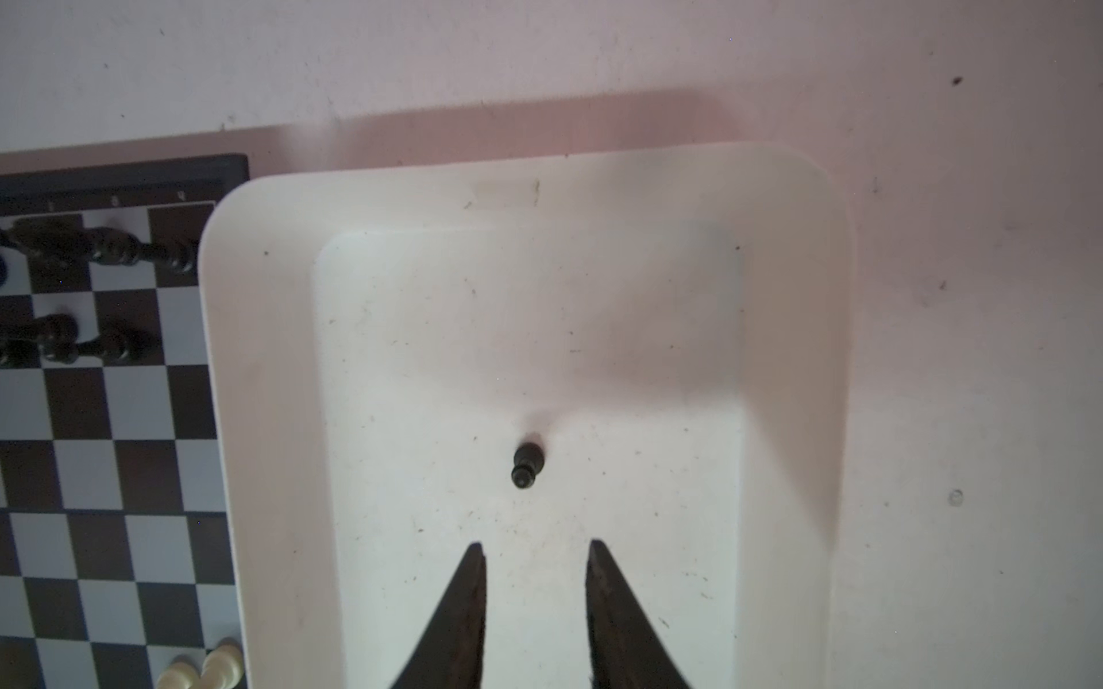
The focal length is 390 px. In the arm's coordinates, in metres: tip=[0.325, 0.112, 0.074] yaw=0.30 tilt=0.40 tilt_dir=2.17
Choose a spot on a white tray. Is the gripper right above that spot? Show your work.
White tray: pixel (610, 302)
Spot straight below the gripper: (545, 467)
Offset right in the picture ≈ 0.024 m
Offset up in the picture ≈ 0.060 m
Picture right, in the arm's axes = (cos(yaw), sin(yaw)) = (cos(0.30), sin(0.30)) = (0.955, 0.296)
Picture up, in the arm's axes = (-sin(yaw), cos(yaw)) = (-0.296, 0.955)
Move = offset right × picture right + offset up × picture up = 0.024 × (0.955, 0.296) + 0.060 × (-0.296, 0.955) = (0.005, 0.064) m
Goal = tip + move = (0.325, 0.112) + (0.005, 0.064) = (0.330, 0.176) m
Length of the move = √(0.005² + 0.064²) = 0.064 m
Lined up (within 0.02 m)? 0.064 ≥ 0.02, so no
